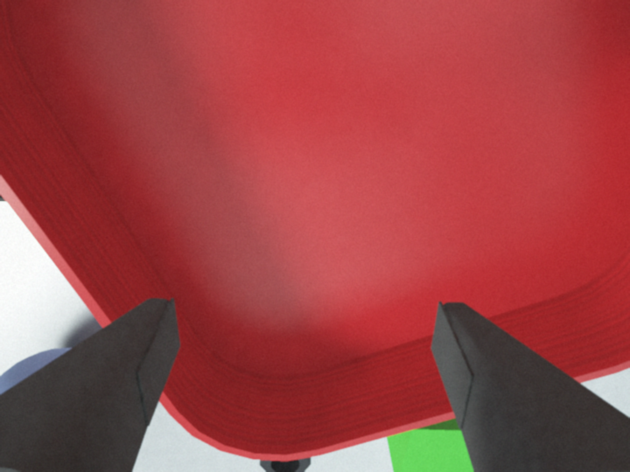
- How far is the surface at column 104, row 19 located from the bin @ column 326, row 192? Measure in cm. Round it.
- 10cm
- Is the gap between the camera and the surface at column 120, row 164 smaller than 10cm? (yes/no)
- no
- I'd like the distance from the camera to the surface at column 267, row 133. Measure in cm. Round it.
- 19cm
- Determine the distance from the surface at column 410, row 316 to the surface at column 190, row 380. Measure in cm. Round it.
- 11cm
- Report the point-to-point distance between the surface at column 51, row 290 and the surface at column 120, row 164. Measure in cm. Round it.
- 8cm
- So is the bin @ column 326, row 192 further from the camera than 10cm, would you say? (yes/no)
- yes
